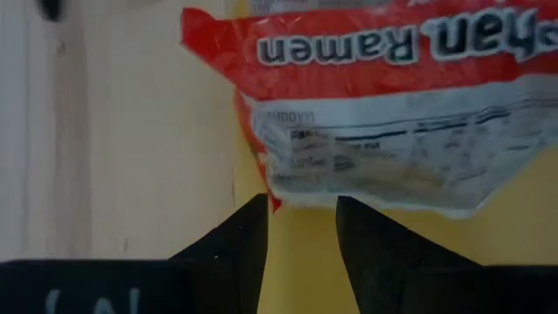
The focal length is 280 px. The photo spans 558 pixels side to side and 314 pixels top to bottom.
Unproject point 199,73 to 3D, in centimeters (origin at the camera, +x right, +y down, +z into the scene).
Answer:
(-6.0, -6.3, 20.6)

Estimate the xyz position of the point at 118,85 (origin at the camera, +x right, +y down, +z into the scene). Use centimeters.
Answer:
(-12.3, -5.6, 21.1)

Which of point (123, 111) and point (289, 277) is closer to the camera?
point (289, 277)

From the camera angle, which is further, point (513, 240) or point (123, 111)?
point (123, 111)

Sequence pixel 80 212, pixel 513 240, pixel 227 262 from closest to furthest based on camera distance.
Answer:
pixel 227 262
pixel 513 240
pixel 80 212

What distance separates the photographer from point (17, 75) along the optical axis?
8.82 inches

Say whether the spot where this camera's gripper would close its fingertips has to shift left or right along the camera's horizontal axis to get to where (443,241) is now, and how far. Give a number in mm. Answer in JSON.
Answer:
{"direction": "right", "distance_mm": 86}

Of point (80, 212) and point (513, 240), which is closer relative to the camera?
point (513, 240)

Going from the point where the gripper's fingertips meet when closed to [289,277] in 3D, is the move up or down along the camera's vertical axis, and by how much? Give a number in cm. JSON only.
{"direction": "down", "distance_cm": 5.3}

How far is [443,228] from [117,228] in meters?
0.210

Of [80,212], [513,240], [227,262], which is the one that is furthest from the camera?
[80,212]

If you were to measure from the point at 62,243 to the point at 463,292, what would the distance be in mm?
237

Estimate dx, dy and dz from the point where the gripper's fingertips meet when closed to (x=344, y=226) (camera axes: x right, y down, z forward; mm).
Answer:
(11, 3, -16)

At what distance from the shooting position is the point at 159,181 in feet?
0.636

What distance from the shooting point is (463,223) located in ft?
0.548

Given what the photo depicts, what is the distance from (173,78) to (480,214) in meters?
0.223

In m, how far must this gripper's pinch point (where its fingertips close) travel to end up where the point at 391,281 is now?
0.047

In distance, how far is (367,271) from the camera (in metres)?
0.078

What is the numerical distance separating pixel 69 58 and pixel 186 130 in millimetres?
119

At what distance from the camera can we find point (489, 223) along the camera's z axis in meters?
0.166

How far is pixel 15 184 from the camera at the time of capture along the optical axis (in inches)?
8.12

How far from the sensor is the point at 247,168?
0.619ft

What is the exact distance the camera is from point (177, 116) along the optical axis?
20.1cm

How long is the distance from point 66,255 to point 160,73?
0.470ft

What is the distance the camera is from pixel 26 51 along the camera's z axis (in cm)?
22.7

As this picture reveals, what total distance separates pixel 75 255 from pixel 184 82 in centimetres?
14.1

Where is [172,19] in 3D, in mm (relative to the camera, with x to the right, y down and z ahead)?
(-84, -109, 217)
